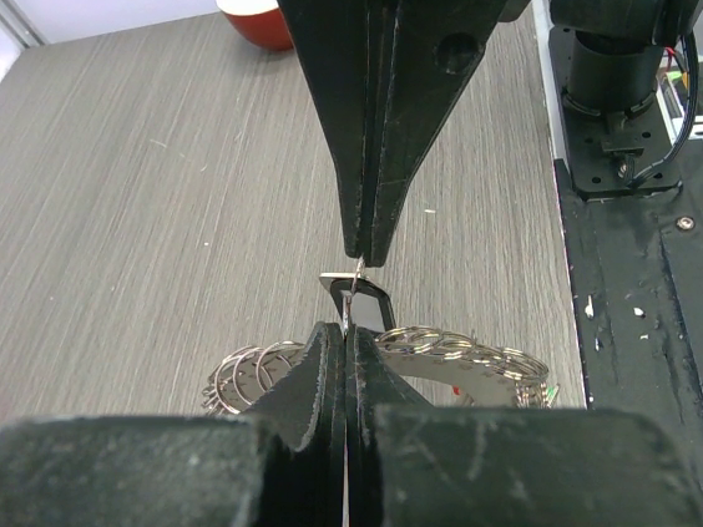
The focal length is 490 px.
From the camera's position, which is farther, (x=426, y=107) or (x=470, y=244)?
(x=470, y=244)

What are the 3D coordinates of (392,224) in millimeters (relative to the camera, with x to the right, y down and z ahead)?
(12, -11, 141)

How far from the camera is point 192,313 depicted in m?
0.39

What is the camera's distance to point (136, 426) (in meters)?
0.03

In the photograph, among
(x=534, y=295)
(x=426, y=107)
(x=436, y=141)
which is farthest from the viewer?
(x=436, y=141)

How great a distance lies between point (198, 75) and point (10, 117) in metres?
0.27

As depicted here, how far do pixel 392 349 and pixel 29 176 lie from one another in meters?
0.56

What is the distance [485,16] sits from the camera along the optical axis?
0.09 meters

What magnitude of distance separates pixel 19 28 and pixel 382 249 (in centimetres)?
84.3

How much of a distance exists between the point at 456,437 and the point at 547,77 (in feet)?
1.53

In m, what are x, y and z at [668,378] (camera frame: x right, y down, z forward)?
(0.184, 0.066, 0.278)

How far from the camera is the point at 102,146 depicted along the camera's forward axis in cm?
54.4

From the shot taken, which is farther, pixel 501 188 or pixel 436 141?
pixel 436 141

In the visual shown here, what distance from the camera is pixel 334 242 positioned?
39.2 cm

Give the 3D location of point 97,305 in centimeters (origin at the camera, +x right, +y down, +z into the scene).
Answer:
(-21.8, 3.6, 41.8)

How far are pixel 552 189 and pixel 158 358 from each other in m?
0.33

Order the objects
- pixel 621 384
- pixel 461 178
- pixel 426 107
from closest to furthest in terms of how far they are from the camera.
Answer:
1. pixel 426 107
2. pixel 621 384
3. pixel 461 178

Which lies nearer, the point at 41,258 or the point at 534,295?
the point at 534,295

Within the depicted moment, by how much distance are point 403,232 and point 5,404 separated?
345 millimetres

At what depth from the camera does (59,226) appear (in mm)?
488

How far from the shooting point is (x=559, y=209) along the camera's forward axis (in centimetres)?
35.7

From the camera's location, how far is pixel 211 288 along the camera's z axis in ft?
1.31

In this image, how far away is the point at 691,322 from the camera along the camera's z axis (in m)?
0.29
